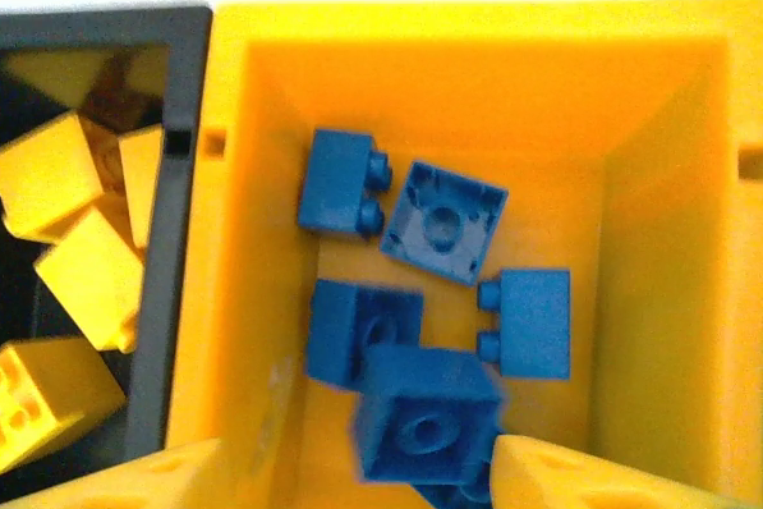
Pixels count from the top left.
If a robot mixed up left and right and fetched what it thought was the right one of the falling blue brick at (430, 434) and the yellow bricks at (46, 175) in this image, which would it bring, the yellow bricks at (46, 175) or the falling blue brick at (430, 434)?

the yellow bricks

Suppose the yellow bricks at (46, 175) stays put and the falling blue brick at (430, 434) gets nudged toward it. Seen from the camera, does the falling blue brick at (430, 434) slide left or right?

left

